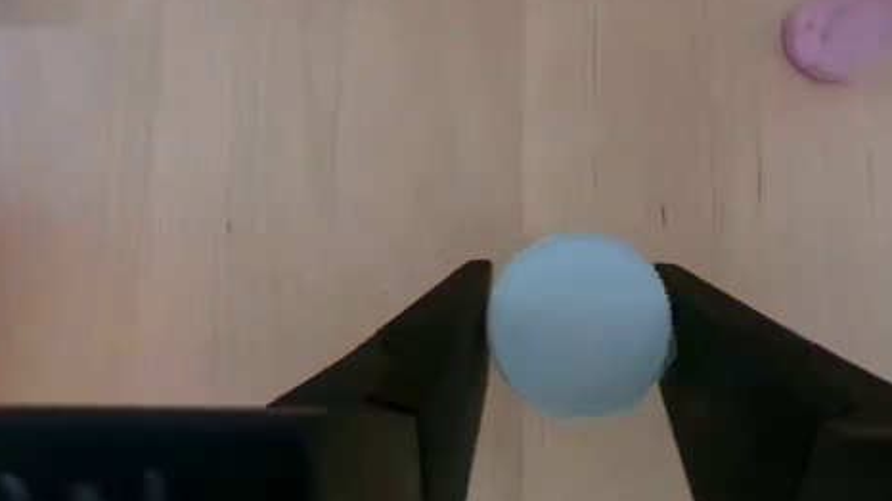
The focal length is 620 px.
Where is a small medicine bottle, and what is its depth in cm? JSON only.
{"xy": [579, 329], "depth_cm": 8.3}
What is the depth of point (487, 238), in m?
0.147
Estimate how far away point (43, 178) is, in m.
0.149
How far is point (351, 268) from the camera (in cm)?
14.6
